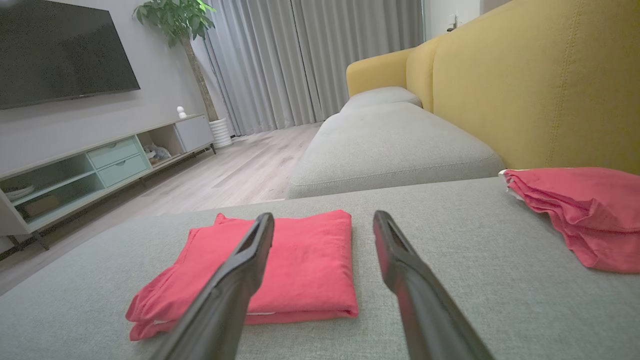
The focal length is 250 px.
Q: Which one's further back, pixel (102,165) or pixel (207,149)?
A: pixel (207,149)
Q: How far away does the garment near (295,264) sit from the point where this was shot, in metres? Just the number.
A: 0.226
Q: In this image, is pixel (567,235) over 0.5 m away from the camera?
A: no
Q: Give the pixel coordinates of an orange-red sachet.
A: not visible
